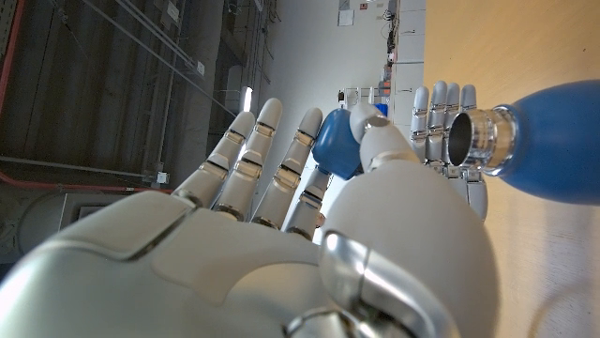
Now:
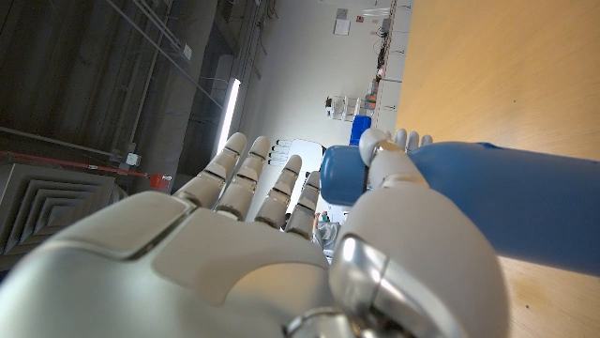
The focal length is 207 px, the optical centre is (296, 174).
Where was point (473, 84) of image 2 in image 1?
[521, 44]
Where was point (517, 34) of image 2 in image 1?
out of view
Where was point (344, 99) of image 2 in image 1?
[356, 91]
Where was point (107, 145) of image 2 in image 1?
[138, 167]
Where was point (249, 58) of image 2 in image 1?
[258, 65]
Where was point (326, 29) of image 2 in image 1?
[330, 23]
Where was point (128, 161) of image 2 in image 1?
[159, 180]
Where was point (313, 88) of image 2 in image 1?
[323, 85]
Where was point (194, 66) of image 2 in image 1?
[208, 81]
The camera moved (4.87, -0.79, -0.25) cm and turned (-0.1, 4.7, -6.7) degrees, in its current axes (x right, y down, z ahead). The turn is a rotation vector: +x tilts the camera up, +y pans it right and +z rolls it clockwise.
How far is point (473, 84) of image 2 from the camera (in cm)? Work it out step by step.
Match in image 1: (521, 44)
Lens distortion: small, but non-square pixels can throw off triangulation
Depth by eye: about 42.7 cm
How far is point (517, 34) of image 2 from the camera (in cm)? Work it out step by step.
Match in image 1: out of view, so can't triangulate
Depth by eye: about 34.2 cm
